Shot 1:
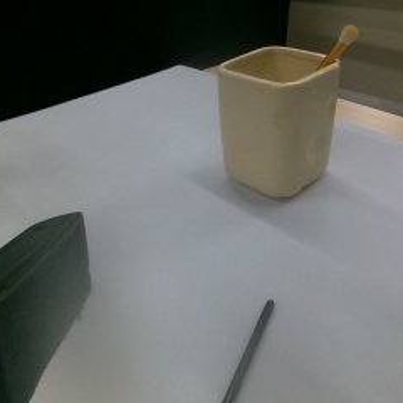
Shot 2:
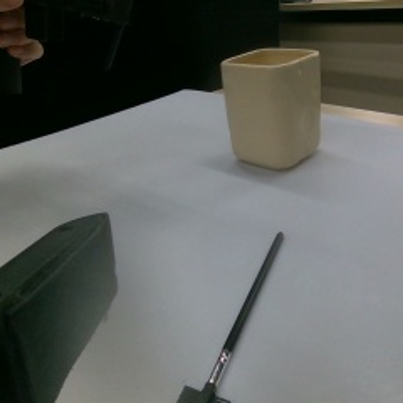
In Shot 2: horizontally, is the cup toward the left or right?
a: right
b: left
a
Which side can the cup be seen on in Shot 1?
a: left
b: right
b
